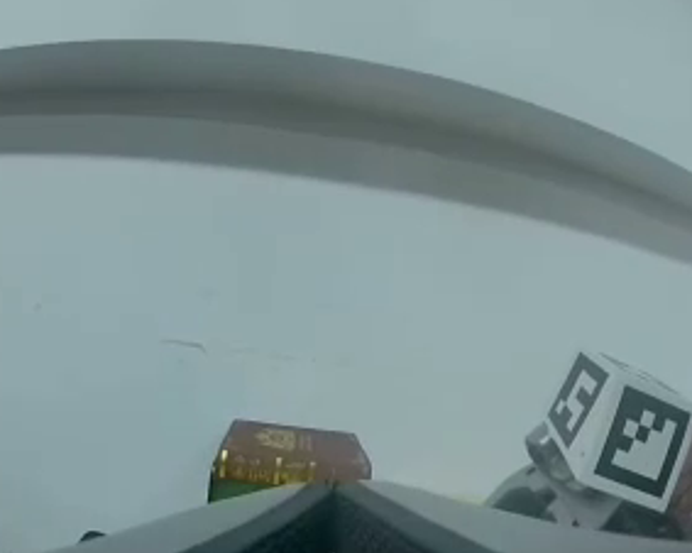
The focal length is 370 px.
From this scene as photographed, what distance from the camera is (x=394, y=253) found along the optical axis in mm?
711

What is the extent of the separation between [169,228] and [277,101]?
1.086 ft

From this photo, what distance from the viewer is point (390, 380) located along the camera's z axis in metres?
0.679

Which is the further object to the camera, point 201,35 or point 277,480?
point 201,35

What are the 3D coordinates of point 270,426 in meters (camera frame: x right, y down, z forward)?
(-0.132, 0.265, 0.605)

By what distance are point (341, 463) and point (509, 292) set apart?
1.613 feet

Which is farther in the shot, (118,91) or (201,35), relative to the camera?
(118,91)

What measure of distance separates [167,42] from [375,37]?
1.143ft

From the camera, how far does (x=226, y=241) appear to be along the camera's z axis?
659 mm

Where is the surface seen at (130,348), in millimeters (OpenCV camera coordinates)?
(-395, 129, 605)

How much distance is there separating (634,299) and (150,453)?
114.9cm

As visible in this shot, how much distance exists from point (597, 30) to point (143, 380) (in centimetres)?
121.6

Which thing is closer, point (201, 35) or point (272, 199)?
point (201, 35)

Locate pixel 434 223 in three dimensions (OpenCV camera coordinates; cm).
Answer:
(17.6, -10.6, 73.2)

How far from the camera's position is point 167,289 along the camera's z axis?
630 millimetres

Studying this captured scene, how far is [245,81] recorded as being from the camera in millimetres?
646

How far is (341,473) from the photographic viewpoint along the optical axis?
48.2 centimetres

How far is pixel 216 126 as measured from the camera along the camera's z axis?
26.86 inches

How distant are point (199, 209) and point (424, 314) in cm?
47.3

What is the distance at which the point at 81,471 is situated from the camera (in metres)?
0.555

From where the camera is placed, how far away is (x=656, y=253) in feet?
2.757
